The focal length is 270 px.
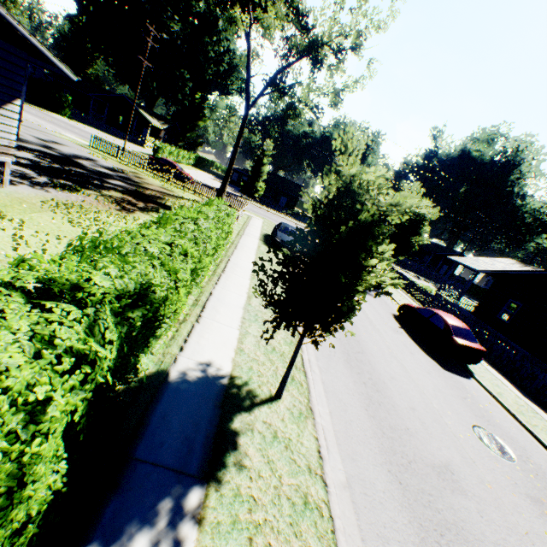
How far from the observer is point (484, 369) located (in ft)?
44.9

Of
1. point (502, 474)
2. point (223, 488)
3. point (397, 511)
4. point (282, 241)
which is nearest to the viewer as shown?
point (223, 488)

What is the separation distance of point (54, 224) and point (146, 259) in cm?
681

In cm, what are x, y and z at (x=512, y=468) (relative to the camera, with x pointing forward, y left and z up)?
(721, -629, -515)

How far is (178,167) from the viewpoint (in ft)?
95.0

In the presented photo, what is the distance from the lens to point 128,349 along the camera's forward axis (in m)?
4.14

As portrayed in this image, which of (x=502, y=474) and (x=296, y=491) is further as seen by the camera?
(x=502, y=474)

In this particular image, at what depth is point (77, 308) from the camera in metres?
3.30

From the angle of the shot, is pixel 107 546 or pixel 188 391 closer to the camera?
pixel 107 546

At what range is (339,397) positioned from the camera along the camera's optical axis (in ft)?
22.7

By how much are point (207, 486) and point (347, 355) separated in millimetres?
6371

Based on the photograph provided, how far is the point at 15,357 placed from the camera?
204 centimetres

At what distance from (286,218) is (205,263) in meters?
33.8

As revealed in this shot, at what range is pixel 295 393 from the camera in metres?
6.18

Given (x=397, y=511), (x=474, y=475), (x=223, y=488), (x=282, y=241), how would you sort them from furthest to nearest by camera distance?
(x=282, y=241) → (x=474, y=475) → (x=397, y=511) → (x=223, y=488)

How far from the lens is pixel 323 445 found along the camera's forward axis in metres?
5.17

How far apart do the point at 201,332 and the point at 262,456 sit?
3.24 m

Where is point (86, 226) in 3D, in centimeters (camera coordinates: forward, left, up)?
(976, 666, 166)

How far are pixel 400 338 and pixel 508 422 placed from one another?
4.61 metres

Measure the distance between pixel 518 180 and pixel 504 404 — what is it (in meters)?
75.8

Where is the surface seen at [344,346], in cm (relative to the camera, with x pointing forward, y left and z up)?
(966, -249, -258)

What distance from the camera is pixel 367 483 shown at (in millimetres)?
4965

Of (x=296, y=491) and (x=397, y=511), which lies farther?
(x=397, y=511)
